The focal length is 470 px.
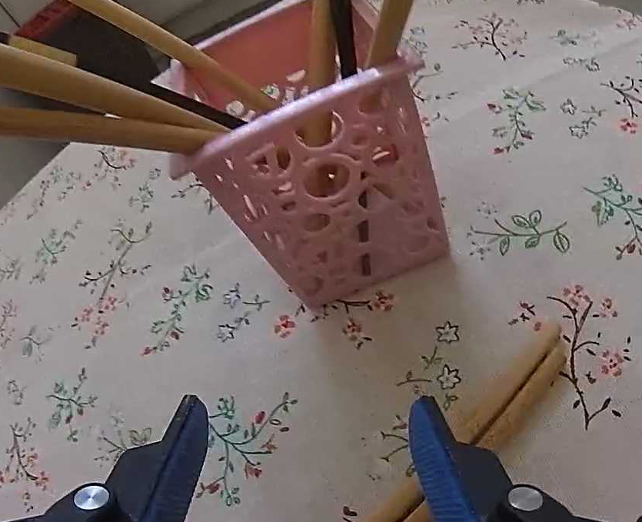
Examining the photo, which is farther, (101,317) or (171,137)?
(101,317)

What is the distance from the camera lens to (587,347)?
0.510 ft

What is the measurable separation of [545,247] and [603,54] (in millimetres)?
153

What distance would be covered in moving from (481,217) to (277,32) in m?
0.116

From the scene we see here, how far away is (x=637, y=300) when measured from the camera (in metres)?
0.157

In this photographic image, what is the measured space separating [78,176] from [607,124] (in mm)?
361

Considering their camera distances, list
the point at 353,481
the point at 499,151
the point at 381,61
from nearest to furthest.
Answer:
the point at 381,61, the point at 353,481, the point at 499,151

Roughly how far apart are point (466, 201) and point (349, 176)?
0.270 ft

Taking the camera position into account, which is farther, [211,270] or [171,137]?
[211,270]

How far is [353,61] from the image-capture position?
0.156 meters

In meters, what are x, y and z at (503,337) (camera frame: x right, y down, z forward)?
(0.070, 0.029, 0.171)

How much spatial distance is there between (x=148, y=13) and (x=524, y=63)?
0.944 metres

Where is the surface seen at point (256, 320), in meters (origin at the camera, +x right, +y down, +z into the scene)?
(-0.029, 0.027, 0.213)

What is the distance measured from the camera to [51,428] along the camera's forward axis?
220 millimetres

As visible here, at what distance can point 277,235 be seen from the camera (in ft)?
0.548

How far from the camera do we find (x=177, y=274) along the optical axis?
0.246 metres

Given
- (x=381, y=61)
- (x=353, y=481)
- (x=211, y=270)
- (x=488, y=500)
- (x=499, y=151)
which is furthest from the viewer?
(x=211, y=270)

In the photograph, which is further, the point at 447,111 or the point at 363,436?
the point at 447,111

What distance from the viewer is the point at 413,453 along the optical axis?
11.1cm

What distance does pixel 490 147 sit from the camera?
0.221 m

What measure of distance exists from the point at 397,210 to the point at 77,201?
0.258 metres

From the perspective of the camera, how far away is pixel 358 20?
0.146 metres

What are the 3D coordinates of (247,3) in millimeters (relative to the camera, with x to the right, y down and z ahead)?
(-165, -597, 971)
